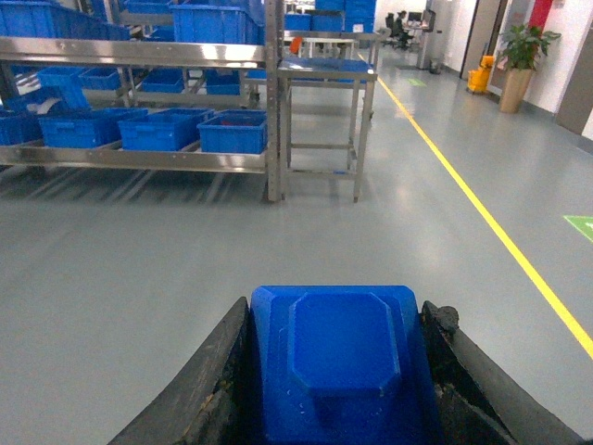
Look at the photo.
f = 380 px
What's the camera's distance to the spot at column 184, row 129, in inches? 88.2
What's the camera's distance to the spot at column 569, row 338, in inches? 57.6
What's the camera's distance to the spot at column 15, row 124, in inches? 82.4
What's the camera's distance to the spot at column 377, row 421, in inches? 2.8
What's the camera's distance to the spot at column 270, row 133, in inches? 84.1
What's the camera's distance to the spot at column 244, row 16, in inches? 69.7
